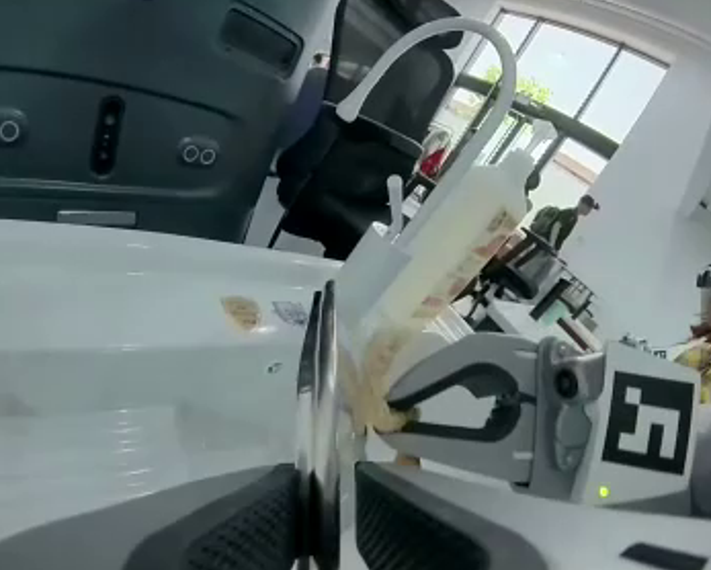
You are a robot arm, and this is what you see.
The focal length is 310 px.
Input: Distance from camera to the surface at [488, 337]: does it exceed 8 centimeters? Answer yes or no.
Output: yes
